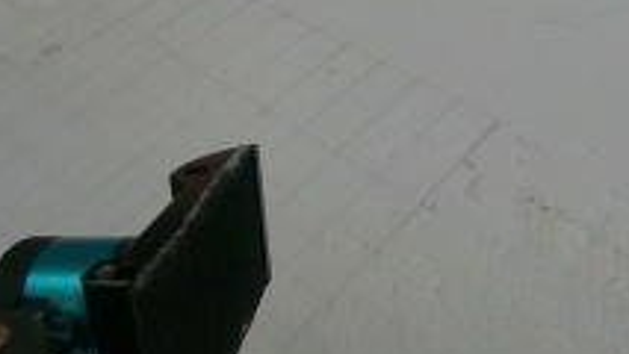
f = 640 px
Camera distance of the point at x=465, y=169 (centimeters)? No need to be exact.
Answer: The camera is 22 centimeters from the point at x=465, y=169.
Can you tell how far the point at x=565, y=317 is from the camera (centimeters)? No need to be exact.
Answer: That's 18 centimeters.
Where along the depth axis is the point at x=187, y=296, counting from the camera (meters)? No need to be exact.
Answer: The point at x=187, y=296 sits about 0.08 meters away.
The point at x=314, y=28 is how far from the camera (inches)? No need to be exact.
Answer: Looks like 11 inches.
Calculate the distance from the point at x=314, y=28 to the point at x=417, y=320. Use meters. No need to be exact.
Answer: Roughly 0.15 meters.
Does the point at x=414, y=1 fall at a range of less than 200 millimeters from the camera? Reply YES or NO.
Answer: NO
